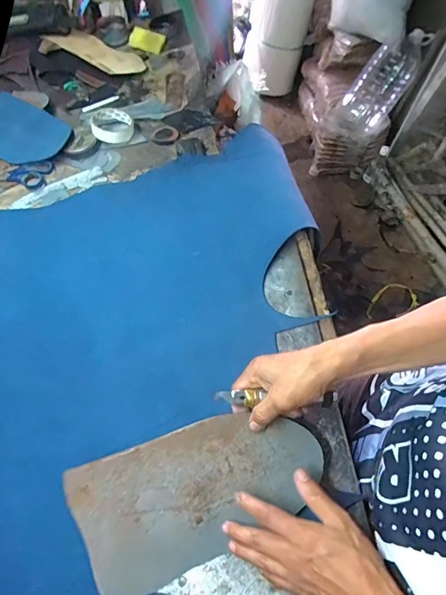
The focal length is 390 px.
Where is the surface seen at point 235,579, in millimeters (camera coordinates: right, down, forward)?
(14, 310, 426)

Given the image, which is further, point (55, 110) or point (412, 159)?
point (412, 159)

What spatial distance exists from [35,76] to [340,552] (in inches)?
43.11

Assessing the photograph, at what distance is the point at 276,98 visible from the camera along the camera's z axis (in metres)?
2.14

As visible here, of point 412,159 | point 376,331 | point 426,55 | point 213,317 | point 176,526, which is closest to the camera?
point 376,331

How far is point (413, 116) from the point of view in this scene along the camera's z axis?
1700mm

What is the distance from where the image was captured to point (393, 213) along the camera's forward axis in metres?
1.73

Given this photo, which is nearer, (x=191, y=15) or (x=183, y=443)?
(x=183, y=443)

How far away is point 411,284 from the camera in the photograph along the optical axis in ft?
5.23

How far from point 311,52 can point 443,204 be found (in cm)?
106.3

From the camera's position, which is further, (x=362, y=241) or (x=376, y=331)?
(x=362, y=241)

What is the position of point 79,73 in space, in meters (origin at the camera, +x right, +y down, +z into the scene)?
(-0.346, -0.540, 0.934)

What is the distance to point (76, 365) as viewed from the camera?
1.839 ft

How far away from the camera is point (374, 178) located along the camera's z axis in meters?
1.72

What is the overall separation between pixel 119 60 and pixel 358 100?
45.32 inches

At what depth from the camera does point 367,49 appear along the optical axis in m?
1.70

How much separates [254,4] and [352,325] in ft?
5.62

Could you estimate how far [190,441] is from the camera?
17.60 inches

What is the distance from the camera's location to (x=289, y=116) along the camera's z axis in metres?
2.08

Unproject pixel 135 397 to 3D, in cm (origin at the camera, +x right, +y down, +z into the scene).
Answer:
(-12.0, 13.7, 53.0)

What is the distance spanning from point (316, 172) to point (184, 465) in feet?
5.61

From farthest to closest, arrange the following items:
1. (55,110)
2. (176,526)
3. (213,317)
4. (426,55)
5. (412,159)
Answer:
(412,159) → (426,55) → (55,110) → (213,317) → (176,526)

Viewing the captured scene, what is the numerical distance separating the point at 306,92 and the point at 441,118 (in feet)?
2.29
